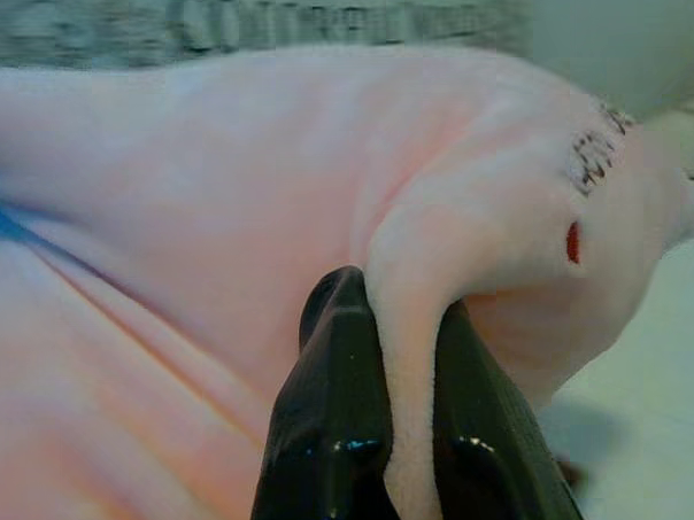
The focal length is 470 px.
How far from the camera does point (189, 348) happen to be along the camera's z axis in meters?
0.109

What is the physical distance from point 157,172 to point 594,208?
0.111m

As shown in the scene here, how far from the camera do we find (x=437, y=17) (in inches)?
31.38

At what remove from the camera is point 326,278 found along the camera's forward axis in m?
0.092

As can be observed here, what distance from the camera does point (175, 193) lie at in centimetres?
11.8

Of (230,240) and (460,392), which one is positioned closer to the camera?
(460,392)

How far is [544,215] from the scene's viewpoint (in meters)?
0.100

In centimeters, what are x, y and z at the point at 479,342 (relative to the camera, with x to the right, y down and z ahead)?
(2.0, 1.2, 7.0)

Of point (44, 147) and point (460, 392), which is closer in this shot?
point (460, 392)

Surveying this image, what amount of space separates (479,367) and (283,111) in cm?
9.5

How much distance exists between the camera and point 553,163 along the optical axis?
0.115 meters

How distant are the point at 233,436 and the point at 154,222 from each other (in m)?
0.056

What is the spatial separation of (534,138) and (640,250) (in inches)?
1.87

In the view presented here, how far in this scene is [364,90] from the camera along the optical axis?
142 millimetres

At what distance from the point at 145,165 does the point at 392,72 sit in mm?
81

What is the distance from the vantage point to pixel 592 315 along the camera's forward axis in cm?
12.2

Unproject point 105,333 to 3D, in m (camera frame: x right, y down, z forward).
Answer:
(-0.057, 0.017, 0.111)

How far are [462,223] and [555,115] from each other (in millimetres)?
72

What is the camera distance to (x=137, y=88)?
126 millimetres

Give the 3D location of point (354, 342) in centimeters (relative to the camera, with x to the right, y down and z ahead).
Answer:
(0.1, 1.2, 6.6)

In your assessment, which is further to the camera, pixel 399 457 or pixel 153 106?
pixel 153 106
